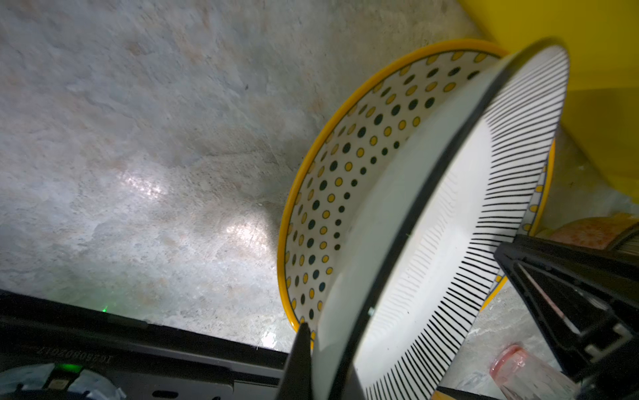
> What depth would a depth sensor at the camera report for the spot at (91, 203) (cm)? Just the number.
11.0
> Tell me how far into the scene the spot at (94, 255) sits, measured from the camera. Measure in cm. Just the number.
11.9
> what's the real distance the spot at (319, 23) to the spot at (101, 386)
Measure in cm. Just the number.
22.2
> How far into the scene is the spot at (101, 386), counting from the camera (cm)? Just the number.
12.7
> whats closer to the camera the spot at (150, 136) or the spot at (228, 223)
spot at (150, 136)
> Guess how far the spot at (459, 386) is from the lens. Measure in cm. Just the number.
31.6
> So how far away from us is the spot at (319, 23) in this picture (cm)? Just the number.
11.5
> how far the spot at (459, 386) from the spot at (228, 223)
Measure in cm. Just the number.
38.8
